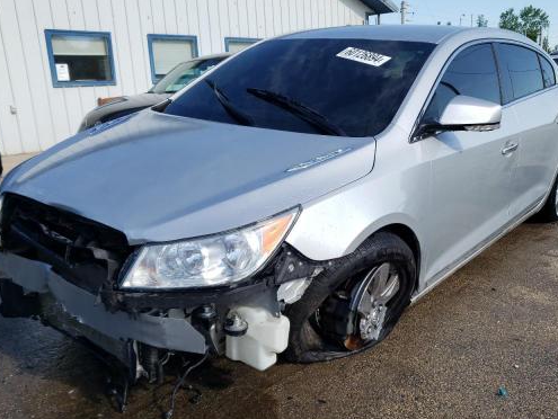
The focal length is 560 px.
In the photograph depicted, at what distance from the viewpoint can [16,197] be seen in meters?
2.56

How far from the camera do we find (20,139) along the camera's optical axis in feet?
32.6

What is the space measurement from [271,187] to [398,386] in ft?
3.84

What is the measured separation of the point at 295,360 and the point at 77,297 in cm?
96

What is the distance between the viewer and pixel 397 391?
99.9 inches

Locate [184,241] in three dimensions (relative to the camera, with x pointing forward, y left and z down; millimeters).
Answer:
(1974, 334, 114)

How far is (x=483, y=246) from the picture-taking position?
3.53 metres

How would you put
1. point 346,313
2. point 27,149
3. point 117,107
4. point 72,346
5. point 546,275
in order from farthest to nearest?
point 27,149
point 117,107
point 546,275
point 72,346
point 346,313

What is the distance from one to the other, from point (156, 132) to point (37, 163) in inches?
23.8

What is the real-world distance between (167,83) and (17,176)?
18.6 feet

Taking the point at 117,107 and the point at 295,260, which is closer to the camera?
the point at 295,260

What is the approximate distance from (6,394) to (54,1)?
29.5ft

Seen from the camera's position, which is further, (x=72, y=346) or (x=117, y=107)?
(x=117, y=107)

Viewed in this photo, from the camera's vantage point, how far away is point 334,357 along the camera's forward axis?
8.44ft

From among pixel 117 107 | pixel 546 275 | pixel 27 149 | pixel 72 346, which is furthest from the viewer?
pixel 27 149

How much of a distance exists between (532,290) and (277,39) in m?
2.38

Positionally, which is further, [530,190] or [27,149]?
[27,149]

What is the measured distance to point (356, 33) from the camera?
3.48 metres

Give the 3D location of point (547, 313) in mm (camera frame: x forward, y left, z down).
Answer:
(3307, -1621, 630)

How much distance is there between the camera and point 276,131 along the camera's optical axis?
9.10ft

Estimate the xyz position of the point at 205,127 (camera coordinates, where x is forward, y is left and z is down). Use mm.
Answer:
(2957, 384, -428)

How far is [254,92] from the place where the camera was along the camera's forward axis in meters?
3.20

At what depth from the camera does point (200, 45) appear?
12062 mm
